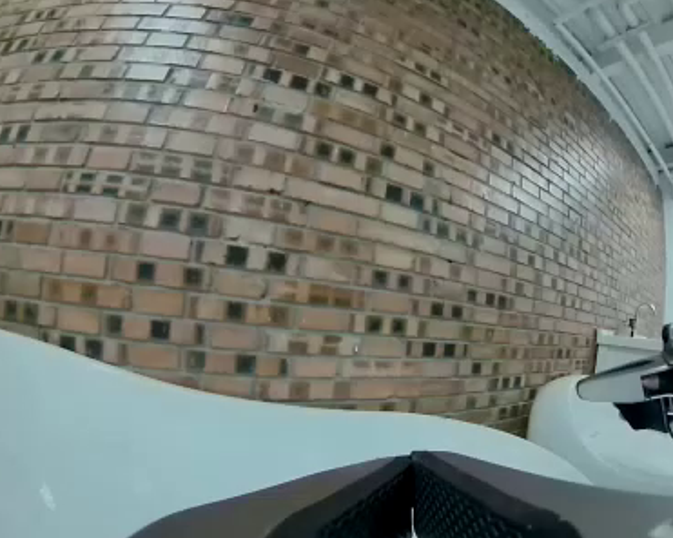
Query: Distance of the spot at pixel 601,96 from camera < 60 cm? Format: JSON
Result: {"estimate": false}
Query: The red-brown brick wall at 265,115 — depth in cm? Format: JSON
Result: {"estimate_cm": 65.5}
